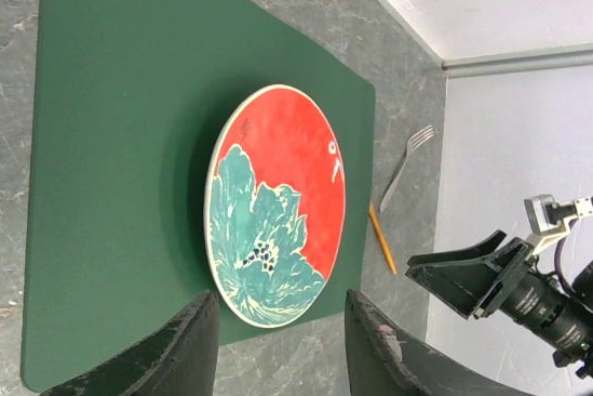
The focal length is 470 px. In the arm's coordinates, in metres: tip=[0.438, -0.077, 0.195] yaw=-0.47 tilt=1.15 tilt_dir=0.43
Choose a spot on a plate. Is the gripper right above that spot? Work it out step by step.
Plate: pixel (273, 210)
Going straight down, the gripper lands at: (10, 258)
Error right in the picture ≈ 0.231 m
Error up in the picture ≈ 0.021 m
Picture right, in the arm's axes = (cos(yaw), sin(yaw)) = (cos(-0.47), sin(-0.47)) = (0.892, -0.453)
Picture up, in the arm's axes = (-sin(yaw), cos(yaw)) = (0.453, 0.892)
Move = error right · picture right + error up · picture up = 0.231 · (0.892, -0.453) + 0.021 · (0.453, 0.892) = (0.216, -0.086) m
New position = tip + move = (0.438, -0.077) + (0.216, -0.086) = (0.654, -0.163) m
Distance to move = √(0.216² + (-0.086)²) = 0.232 m
Lined up (within 0.02 m)? 0.232 ≥ 0.02, so no
